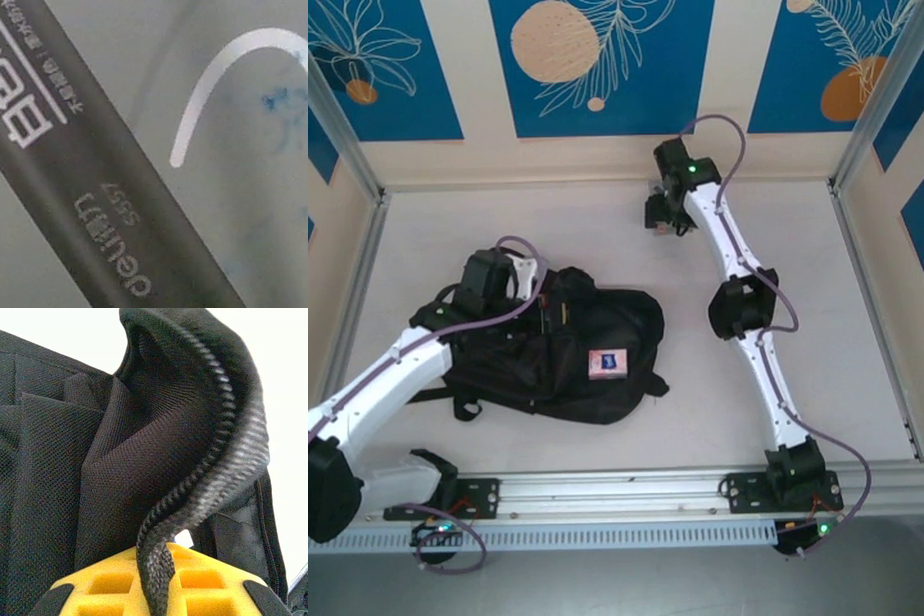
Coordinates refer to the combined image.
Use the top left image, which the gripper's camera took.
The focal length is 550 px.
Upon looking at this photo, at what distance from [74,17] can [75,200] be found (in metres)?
0.019

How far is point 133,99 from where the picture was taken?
0.191 ft

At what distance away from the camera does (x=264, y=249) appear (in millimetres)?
63

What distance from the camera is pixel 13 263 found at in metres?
0.060

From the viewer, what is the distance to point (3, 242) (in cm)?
5.9

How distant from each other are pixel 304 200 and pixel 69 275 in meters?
0.026

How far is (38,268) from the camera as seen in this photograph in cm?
6.0

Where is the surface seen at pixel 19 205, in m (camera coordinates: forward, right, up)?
(0.059, -0.015, -0.006)

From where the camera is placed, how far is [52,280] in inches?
2.38

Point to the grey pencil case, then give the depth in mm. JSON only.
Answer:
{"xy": [51, 109], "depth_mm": 57}

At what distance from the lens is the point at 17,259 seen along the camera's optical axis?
6.0cm

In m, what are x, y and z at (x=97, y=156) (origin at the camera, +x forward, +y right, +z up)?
(0.059, -0.006, 0.000)

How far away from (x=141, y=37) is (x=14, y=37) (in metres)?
0.013

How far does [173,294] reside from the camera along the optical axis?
2.46 inches
